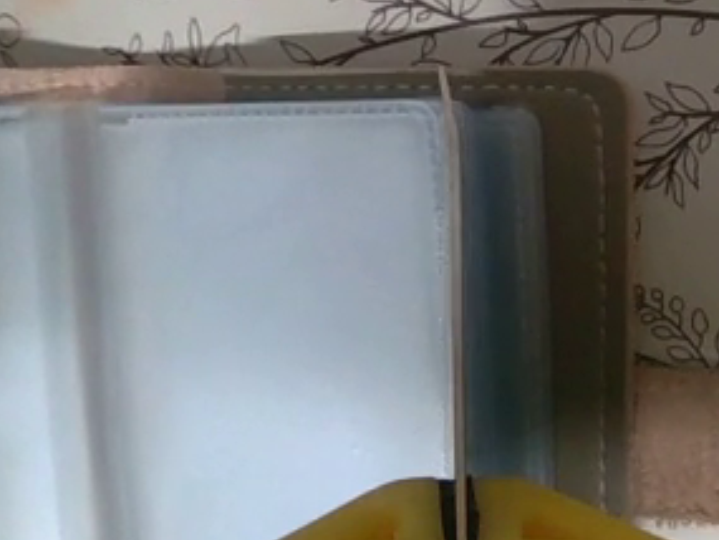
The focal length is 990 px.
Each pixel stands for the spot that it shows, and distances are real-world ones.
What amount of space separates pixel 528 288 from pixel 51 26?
8.8cm

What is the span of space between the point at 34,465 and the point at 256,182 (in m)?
0.064

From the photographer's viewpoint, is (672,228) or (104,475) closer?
(672,228)

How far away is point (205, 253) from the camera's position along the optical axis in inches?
5.78

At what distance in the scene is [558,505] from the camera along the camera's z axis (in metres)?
0.084

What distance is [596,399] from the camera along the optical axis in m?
0.134

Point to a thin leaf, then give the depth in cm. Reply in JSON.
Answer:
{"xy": [452, 283], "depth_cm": 12.8}

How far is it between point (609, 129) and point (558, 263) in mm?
19

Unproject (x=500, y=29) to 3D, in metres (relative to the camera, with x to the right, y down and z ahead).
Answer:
(0.019, -0.033, 0.130)

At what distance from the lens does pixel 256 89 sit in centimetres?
14.4

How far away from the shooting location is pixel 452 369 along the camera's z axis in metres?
0.128

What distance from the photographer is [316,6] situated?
14.1cm

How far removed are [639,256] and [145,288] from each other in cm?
7.3

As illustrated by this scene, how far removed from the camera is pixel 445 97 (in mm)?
130

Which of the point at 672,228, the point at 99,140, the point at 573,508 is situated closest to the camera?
the point at 573,508

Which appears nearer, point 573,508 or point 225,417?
point 573,508

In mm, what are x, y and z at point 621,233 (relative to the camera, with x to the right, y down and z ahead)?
(35, -5, 129)

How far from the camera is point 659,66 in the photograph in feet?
0.402
